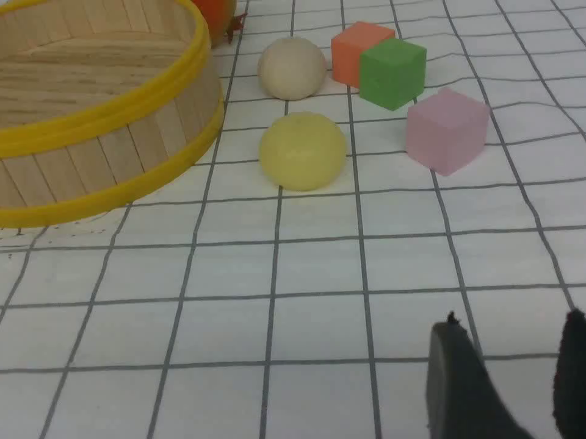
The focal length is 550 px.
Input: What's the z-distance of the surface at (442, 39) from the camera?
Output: 48.4 centimeters
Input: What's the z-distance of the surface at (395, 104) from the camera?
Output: 40.6 centimeters
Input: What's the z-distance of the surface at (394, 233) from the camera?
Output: 31.3 centimeters
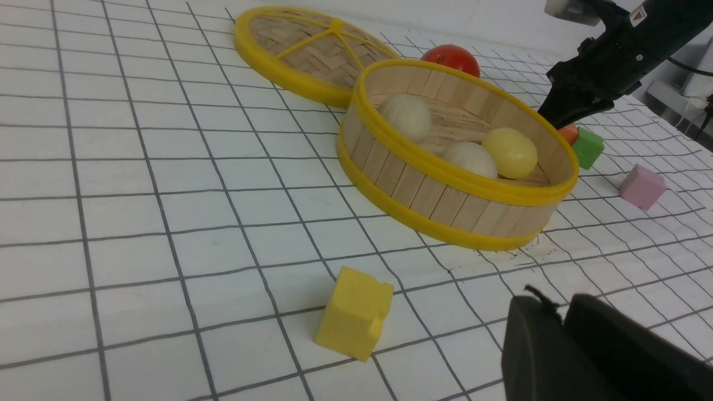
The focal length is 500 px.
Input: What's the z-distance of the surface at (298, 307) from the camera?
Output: 31.5 centimeters
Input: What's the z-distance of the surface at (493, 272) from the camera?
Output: 40.4 centimeters
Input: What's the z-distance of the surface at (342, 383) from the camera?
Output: 28.5 centimeters
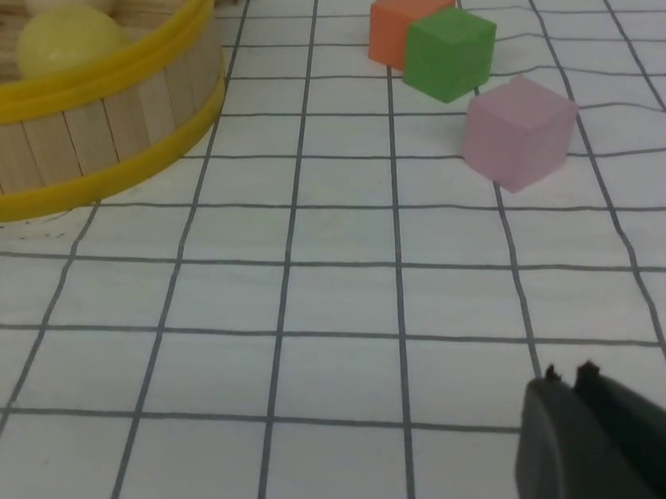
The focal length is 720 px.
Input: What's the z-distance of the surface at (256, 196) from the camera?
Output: 35.2 centimeters
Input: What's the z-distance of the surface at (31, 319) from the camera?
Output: 29.3 centimeters
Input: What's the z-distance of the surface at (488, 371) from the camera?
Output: 27.3 centimeters
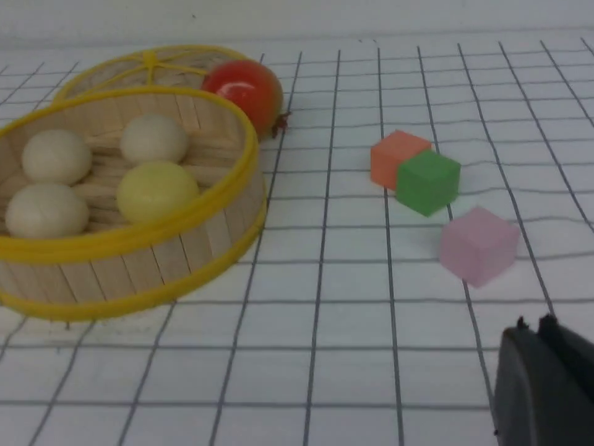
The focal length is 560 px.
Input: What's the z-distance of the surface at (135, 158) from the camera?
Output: 44.9 centimeters
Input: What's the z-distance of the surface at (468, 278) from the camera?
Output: 36.6 centimeters
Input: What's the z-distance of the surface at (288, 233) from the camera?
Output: 43.0 centimeters
